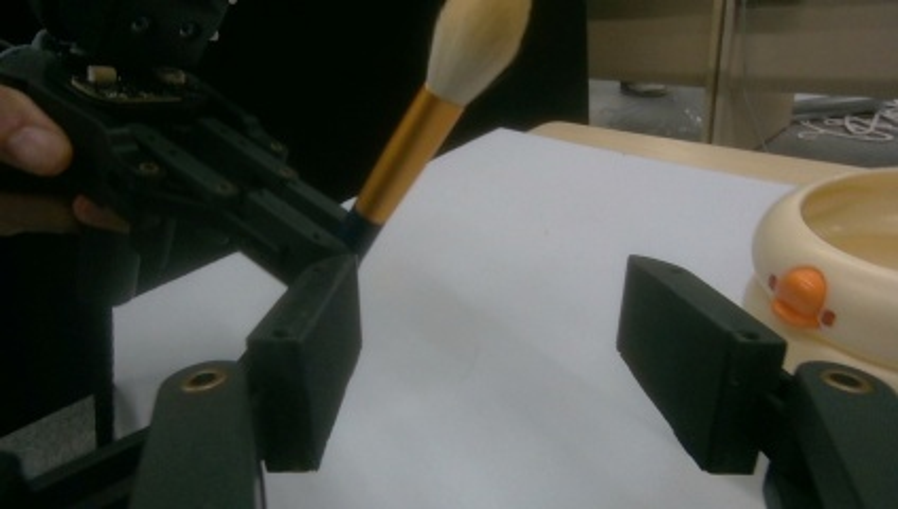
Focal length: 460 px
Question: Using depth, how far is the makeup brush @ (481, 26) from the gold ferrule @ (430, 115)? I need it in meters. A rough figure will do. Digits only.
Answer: 0.03

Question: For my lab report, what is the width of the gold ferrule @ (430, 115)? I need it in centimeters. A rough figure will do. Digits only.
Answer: 1

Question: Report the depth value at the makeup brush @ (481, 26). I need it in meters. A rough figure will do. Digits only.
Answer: 0.11

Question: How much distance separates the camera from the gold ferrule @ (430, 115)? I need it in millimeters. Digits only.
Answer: 127

